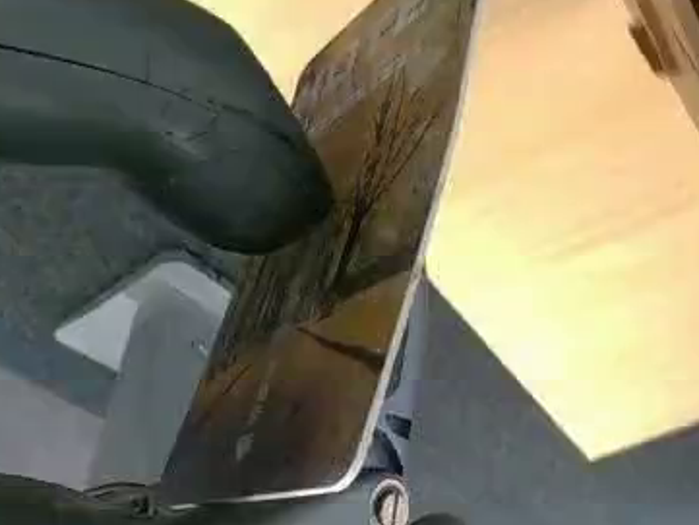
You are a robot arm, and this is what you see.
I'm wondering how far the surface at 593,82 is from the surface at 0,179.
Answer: Approximately 113.7 cm.
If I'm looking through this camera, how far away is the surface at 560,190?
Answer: Approximately 37.3 cm.
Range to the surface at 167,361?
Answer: Approximately 138.1 cm.
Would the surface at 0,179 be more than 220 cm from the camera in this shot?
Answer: No.
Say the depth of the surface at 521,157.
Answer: Approximately 35.4 cm.
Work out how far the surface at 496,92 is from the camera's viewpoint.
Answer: Approximately 32.8 cm.
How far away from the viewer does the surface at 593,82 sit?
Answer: Approximately 33.3 cm.
